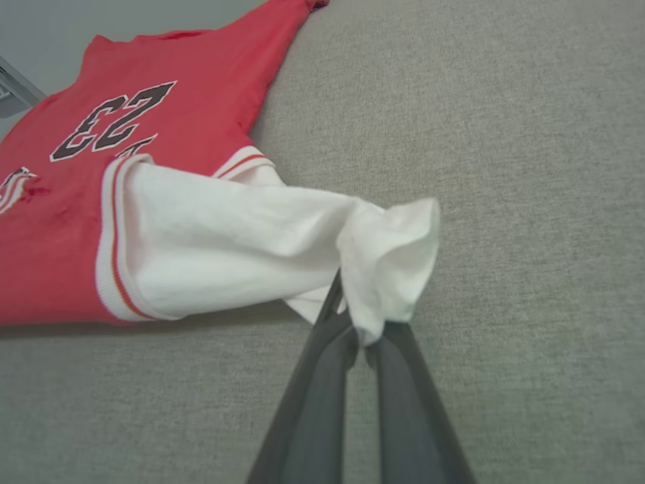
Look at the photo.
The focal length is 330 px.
What's the depth to the spot at pixel (249, 87)? Roughly is fine. Around 217 millimetres
At what distance from the camera does the spot at pixel (433, 160) appear? Roughly is fine. Around 152 millimetres
What is the direct line distance between the spot at pixel (337, 167) and the spot at pixel (532, 421)? Roughly is fine. Around 132 millimetres
